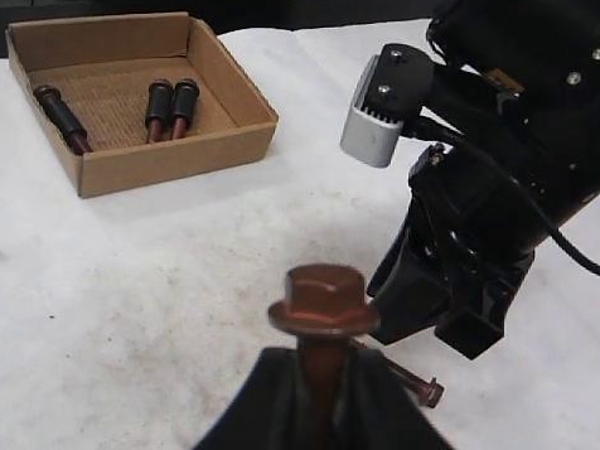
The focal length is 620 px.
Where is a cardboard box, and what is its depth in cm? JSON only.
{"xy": [102, 62], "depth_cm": 53.1}
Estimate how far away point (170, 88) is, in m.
0.511
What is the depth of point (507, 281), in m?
0.274
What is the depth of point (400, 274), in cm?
30.0
